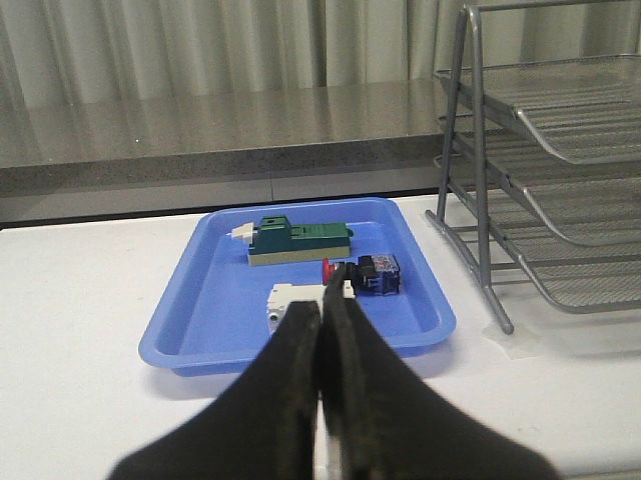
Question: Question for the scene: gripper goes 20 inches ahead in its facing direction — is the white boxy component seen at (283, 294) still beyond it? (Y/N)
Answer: N

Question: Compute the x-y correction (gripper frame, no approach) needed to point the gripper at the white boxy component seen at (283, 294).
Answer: left: 1.1 inches; down: 5.7 inches

